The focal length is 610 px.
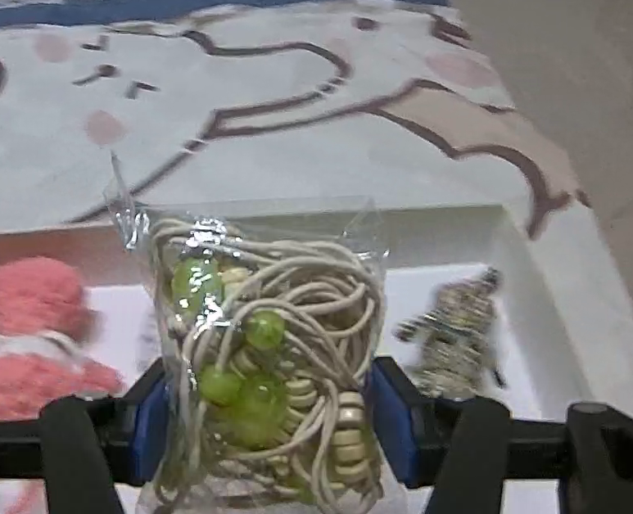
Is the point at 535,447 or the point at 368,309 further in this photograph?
the point at 368,309

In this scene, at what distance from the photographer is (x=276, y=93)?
19.09 inches

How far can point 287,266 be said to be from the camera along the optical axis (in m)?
0.14

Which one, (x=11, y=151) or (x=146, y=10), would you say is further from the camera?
(x=146, y=10)

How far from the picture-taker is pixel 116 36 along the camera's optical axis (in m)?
0.53

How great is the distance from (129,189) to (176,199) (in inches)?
1.38

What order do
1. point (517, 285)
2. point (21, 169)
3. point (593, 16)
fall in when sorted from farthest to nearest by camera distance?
1. point (593, 16)
2. point (21, 169)
3. point (517, 285)

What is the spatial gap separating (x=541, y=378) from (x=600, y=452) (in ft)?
0.83

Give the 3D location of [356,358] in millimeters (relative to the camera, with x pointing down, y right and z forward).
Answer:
(23, 9, 137)

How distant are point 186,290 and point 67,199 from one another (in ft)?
1.01

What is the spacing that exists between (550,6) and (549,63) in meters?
0.14

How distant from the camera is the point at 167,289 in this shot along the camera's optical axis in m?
0.14

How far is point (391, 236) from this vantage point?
1.175 feet

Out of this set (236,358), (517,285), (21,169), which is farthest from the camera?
(21,169)

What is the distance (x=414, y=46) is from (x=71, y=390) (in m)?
0.42

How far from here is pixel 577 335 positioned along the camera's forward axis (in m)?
0.33

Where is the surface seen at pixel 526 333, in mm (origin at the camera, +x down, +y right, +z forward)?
(44, 119, 331)

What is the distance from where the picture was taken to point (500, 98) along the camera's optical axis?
0.49m

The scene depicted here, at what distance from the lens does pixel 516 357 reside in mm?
337

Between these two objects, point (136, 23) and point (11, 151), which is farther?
point (136, 23)

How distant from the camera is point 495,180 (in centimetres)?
41.0

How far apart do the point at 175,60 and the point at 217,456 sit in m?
0.45

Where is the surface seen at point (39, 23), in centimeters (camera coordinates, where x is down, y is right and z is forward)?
(-23.5, -27.9, 54.0)
